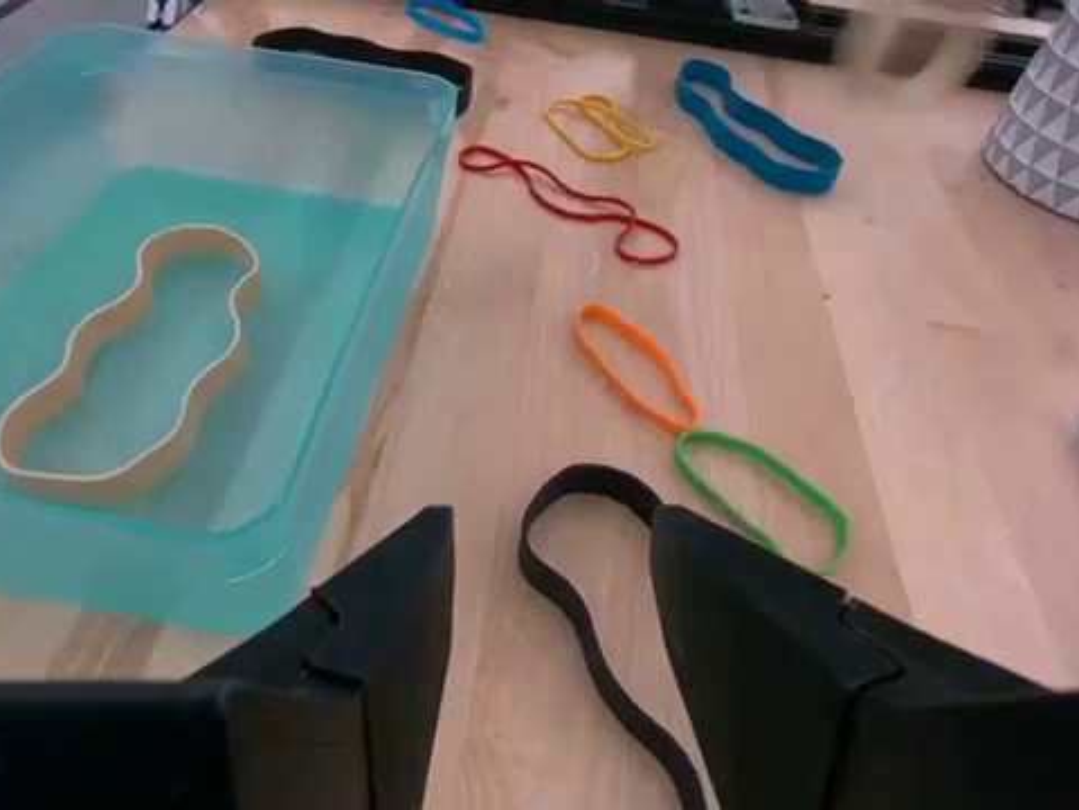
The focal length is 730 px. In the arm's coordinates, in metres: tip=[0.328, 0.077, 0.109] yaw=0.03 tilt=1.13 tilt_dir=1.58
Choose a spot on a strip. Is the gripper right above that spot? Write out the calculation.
Strip: pixel (484, 158)
Going straight down, the gripper lands at: (490, 790)
Gap right in the image ≈ -0.003 m
Gap up in the image ≈ 0.328 m
Image right, in the arm's axes = (cos(yaw), sin(yaw)) = (cos(0.03), sin(0.03)) = (1.000, 0.030)
Image up, in the arm's axes = (-sin(yaw), cos(yaw)) = (-0.030, 1.000)
Move = gap right × image right + gap up × image up = -0.003 × (1.000, 0.030) + 0.328 × (-0.030, 1.000) = (-0.013, 0.328) m
Target = tip + move = (0.328, 0.077) + (-0.013, 0.328) = (0.315, 0.405) m
Length of the move = √((-0.013)² + 0.328²) = 0.328 m
Lined up (within 0.02 m)? 0.328 ≥ 0.02, so no
